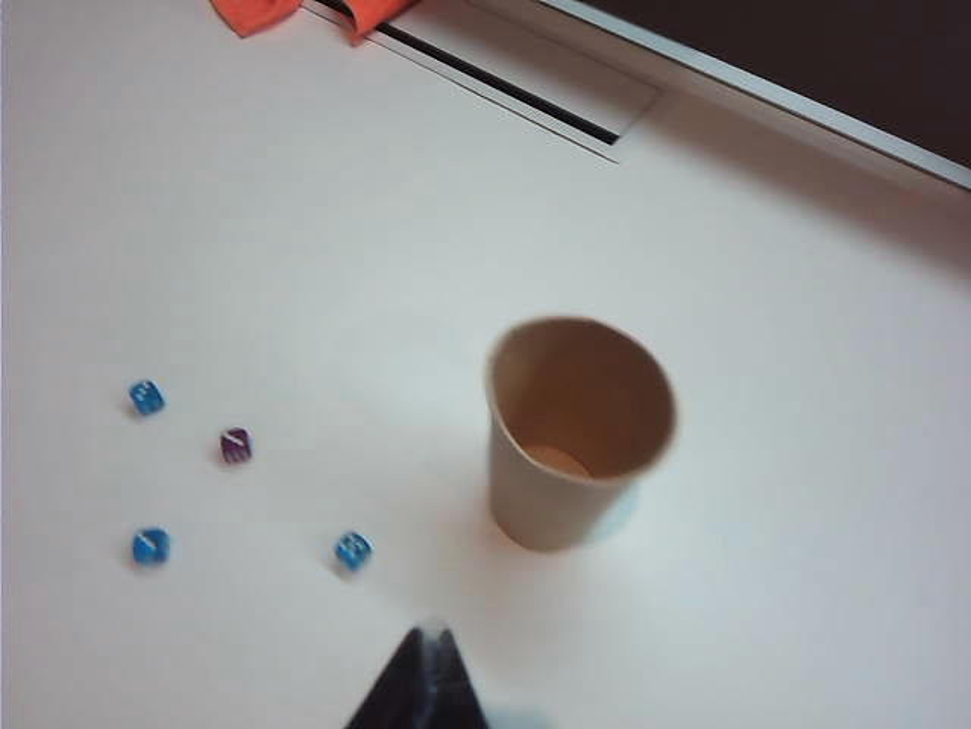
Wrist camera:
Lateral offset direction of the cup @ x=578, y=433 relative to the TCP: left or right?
right
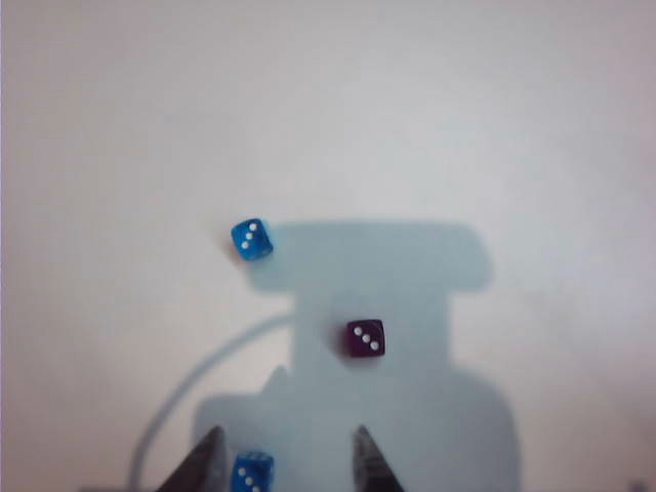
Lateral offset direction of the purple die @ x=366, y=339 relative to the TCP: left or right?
right
